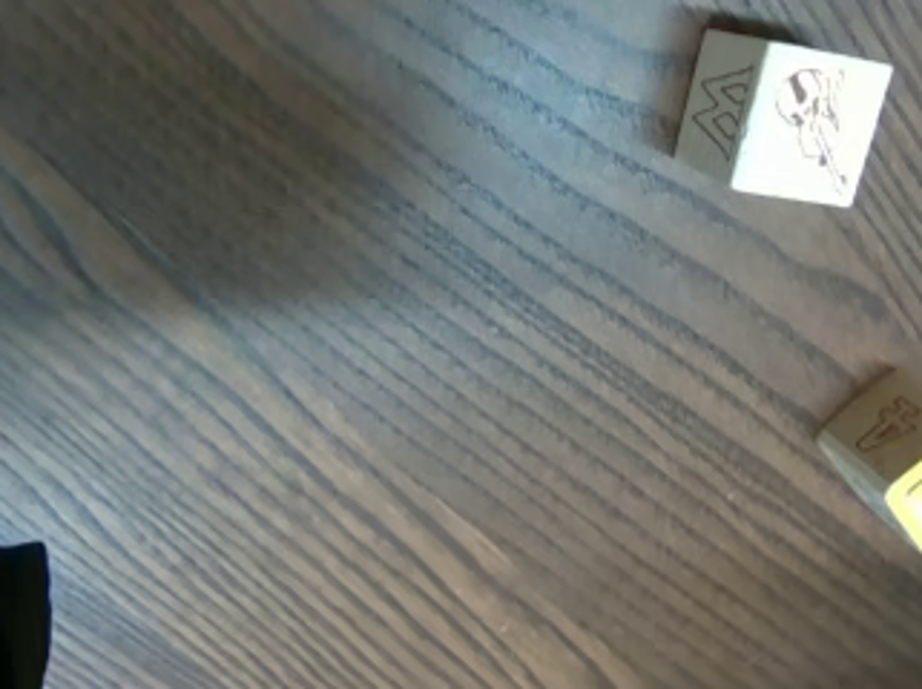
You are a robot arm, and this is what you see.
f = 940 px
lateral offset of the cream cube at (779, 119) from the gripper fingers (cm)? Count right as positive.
+6.3
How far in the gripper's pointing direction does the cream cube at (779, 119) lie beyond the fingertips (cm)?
11.3
